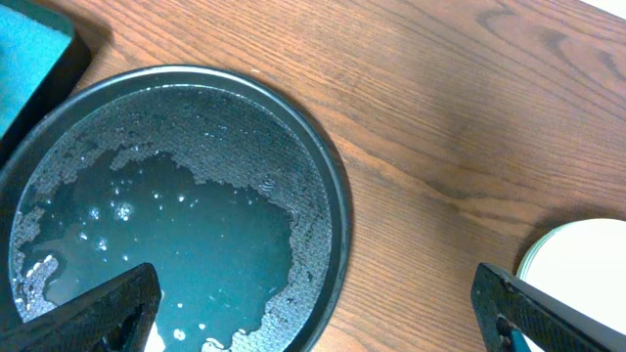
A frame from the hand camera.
left or right the plates at (581, 260) = Right
